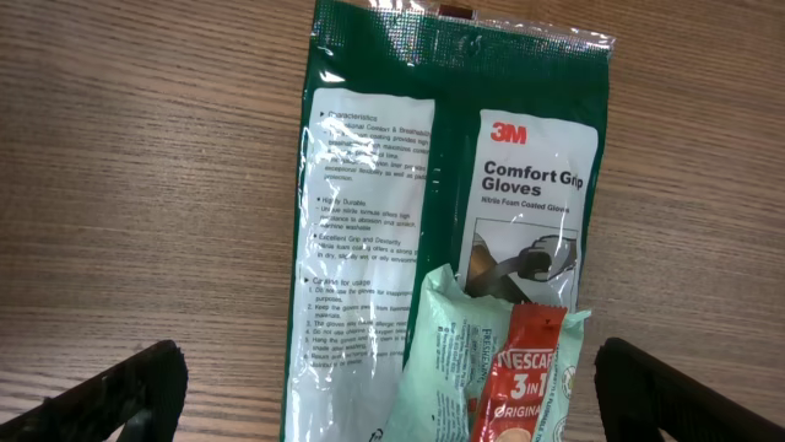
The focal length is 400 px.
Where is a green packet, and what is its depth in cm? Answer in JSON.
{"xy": [456, 96], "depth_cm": 17.1}
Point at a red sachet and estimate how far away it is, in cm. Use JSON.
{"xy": [513, 393], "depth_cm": 13.1}
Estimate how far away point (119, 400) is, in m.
0.07
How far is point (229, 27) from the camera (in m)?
0.17
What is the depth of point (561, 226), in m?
0.18
